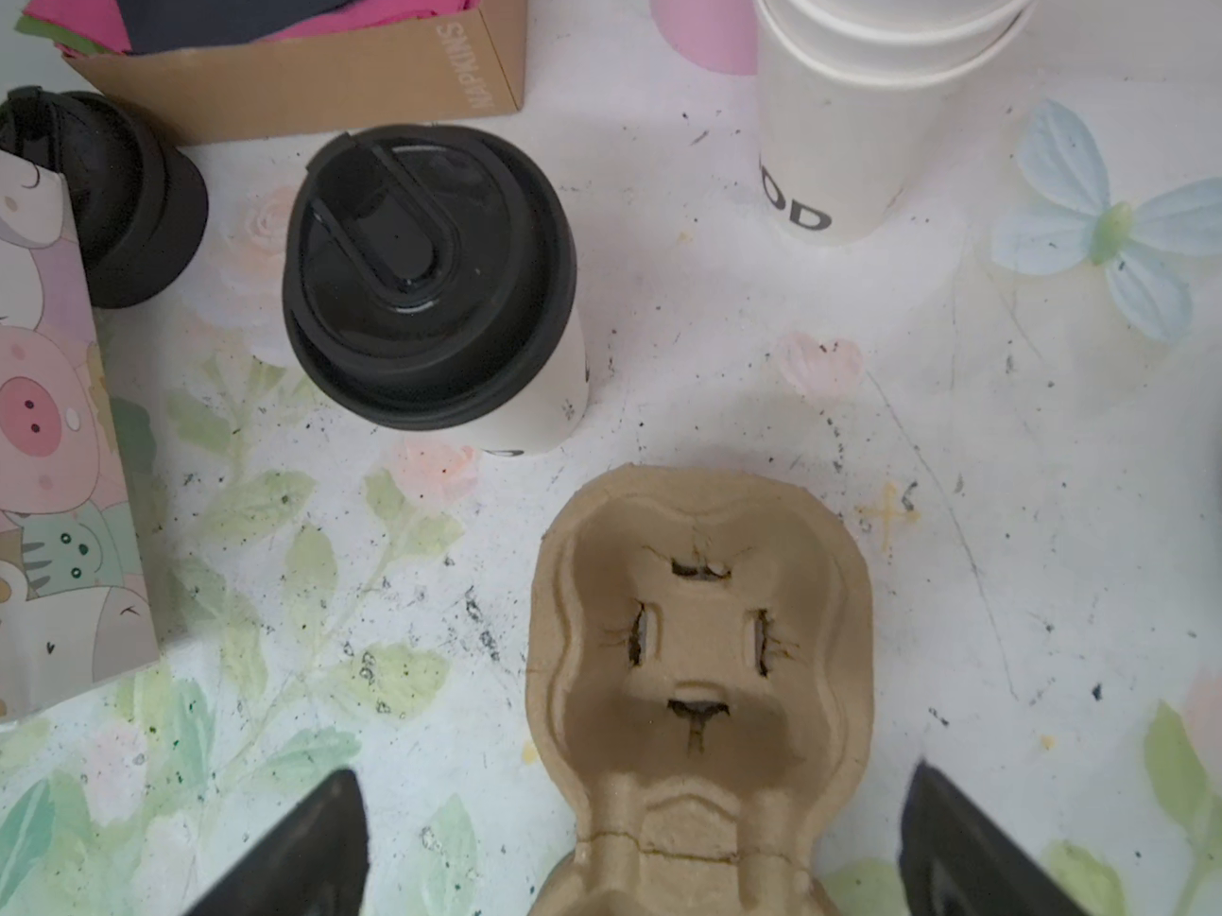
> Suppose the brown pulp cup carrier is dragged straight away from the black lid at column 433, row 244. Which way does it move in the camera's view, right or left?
right
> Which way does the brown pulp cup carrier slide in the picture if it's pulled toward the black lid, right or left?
left
